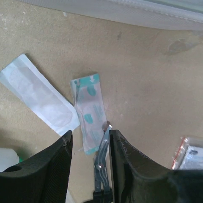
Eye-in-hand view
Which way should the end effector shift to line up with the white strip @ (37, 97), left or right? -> Going by the photo, left.
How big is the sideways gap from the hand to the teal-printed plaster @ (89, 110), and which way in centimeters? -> Should be 0.6 cm left.
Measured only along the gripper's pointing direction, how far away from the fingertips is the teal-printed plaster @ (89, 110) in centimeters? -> 3.9 cm from the fingertips.
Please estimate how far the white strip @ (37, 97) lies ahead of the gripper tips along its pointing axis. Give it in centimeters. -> Roughly 3.7 cm.
